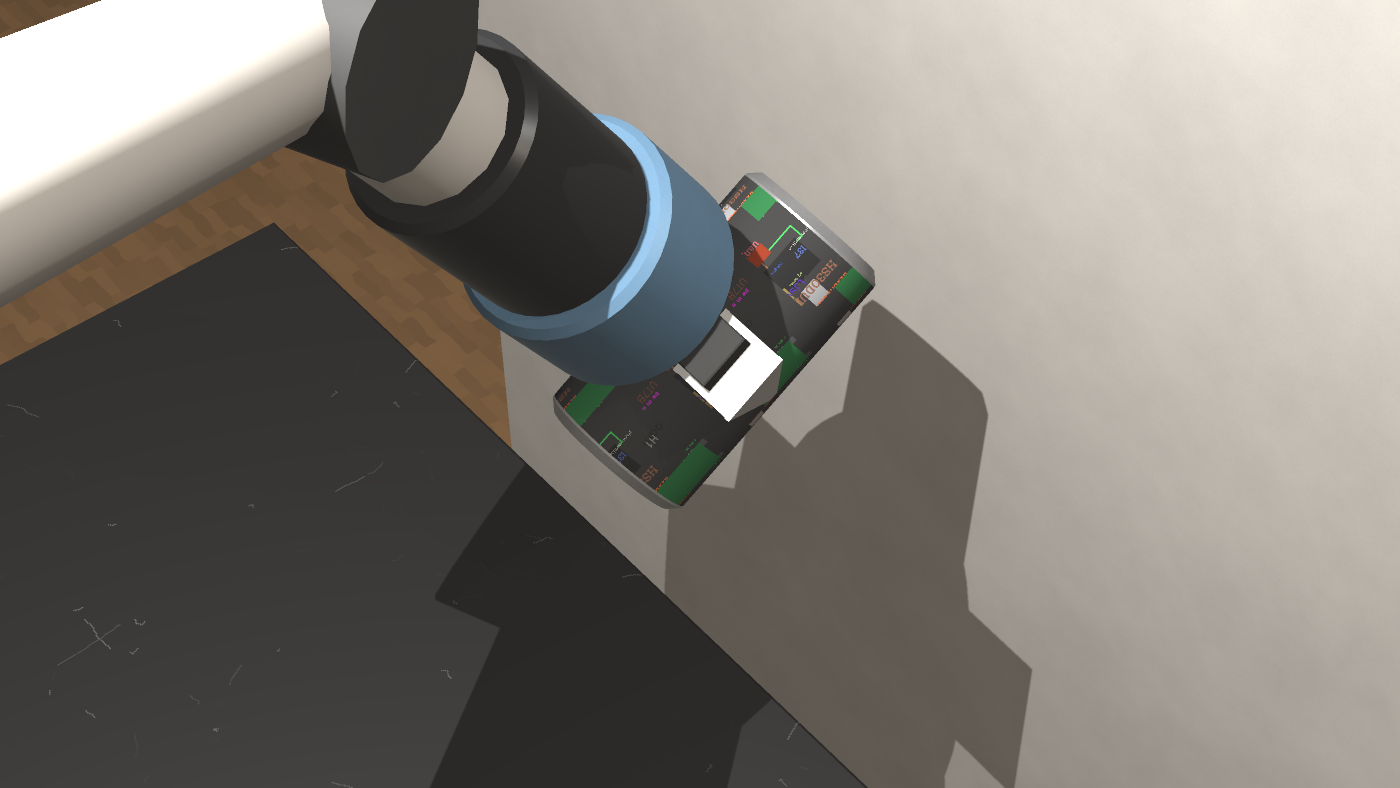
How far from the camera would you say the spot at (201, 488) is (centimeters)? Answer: About 103.8 centimetres.
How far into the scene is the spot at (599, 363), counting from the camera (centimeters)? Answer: The depth is 76.7 centimetres.
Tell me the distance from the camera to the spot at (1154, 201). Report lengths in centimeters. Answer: The camera is 82.1 centimetres from the spot at (1154, 201).
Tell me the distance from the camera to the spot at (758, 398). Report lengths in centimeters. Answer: Approximately 80.0 centimetres.
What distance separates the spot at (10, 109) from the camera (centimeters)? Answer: About 46.3 centimetres.
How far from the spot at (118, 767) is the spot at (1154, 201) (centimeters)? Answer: Roughly 48.3 centimetres in a straight line.
